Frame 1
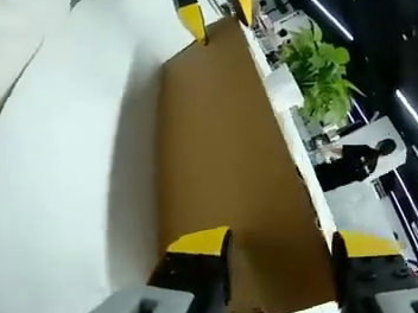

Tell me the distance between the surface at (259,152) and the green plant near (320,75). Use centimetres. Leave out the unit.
68.9
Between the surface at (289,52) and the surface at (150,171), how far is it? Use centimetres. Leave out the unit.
74.9
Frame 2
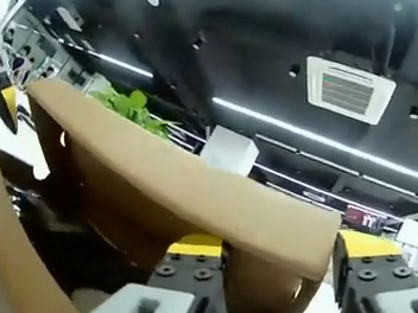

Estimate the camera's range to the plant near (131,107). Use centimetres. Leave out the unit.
75.4
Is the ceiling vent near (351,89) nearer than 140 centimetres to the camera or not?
no
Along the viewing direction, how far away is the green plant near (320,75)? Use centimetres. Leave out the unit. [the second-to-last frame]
71.4
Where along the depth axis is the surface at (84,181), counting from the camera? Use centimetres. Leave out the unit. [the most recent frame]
28.1
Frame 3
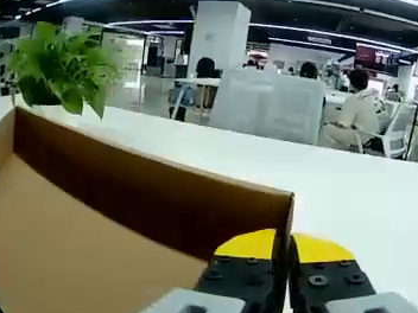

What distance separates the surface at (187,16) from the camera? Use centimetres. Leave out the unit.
466.0
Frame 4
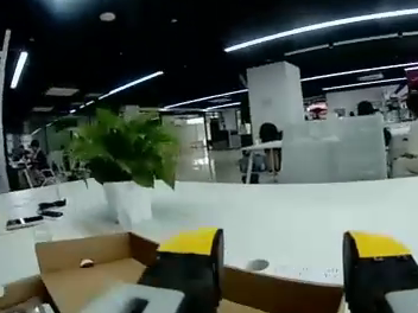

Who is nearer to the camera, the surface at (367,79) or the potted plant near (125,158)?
potted plant near (125,158)
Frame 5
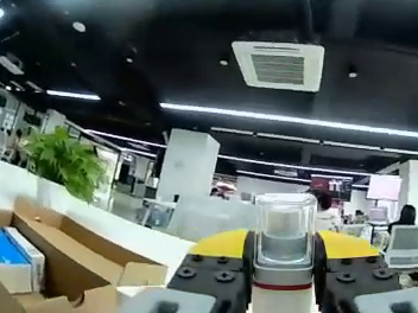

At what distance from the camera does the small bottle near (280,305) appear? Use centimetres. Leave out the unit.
9.5
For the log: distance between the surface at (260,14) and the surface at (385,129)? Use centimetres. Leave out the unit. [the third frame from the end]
365.9
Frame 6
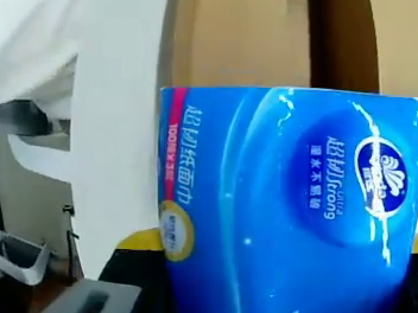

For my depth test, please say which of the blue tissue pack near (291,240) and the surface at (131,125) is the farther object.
surface at (131,125)
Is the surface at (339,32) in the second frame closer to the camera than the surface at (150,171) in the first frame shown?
no
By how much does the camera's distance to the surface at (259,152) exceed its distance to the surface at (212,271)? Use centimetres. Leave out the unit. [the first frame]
7.8
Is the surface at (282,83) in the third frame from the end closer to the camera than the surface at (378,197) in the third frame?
no
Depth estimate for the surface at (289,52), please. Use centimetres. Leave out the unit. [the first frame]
78.0
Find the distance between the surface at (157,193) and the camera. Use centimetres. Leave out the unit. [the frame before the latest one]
539.8
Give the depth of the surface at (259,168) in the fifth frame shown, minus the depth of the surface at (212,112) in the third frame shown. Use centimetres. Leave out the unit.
388.8
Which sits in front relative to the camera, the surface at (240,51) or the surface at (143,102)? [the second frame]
surface at (143,102)
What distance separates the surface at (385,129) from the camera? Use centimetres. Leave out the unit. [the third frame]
195.5
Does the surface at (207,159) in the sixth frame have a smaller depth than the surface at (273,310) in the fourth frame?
yes
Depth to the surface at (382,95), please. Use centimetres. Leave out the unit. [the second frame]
201.1
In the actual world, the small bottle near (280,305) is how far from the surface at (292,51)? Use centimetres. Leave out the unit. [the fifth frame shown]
253.9
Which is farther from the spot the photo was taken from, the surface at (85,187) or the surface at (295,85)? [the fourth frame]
surface at (295,85)
